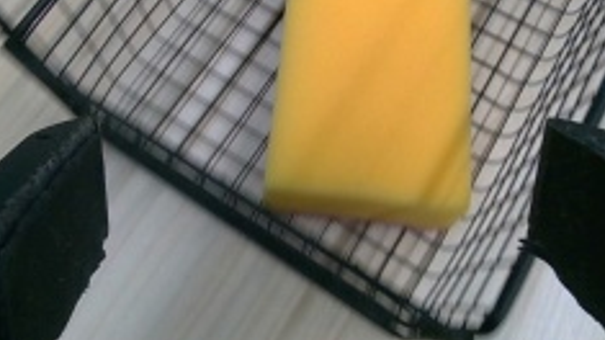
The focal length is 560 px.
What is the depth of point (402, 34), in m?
0.206
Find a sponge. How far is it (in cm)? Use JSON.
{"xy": [377, 73], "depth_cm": 20.1}
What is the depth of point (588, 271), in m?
0.085
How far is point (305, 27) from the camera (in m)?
0.207
